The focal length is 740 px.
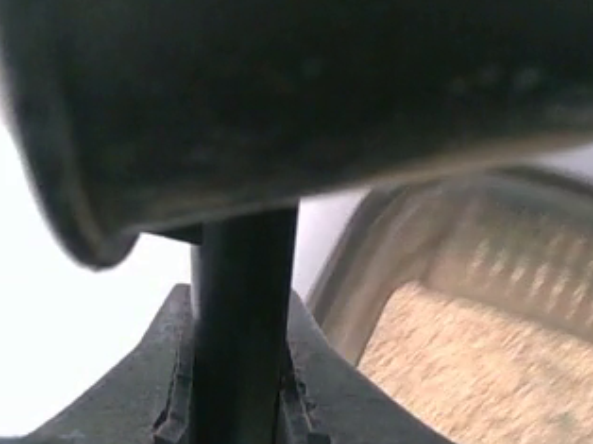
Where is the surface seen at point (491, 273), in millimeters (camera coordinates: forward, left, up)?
(349, -90, -24)

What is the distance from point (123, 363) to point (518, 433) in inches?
12.98

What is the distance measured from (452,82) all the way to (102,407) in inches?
2.31

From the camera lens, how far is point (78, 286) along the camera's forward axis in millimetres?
401

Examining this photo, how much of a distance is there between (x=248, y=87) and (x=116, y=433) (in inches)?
1.81

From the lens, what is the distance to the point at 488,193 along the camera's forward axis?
13.82 inches

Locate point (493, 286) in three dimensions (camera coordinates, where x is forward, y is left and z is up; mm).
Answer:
(351, -91, -30)

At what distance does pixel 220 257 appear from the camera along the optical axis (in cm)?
8.6

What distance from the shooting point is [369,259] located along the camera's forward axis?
351 mm

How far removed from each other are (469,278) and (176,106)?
1.029ft

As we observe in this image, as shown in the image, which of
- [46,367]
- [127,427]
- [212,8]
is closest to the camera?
[212,8]

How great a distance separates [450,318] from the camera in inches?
15.61

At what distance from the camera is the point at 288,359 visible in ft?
0.360

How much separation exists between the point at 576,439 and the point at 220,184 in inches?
15.40

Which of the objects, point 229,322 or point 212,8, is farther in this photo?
point 229,322

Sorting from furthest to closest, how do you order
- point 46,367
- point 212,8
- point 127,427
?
point 46,367, point 127,427, point 212,8

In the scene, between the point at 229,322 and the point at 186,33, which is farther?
the point at 229,322

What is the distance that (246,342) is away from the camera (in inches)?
3.76

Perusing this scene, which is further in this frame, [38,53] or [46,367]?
[46,367]

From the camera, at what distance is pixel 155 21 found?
0.048 meters

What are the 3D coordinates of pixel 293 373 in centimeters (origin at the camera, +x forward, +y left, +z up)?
(10.5, 0.1, -2.1)

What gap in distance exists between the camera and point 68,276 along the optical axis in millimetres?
401

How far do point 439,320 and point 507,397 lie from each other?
5.2 cm
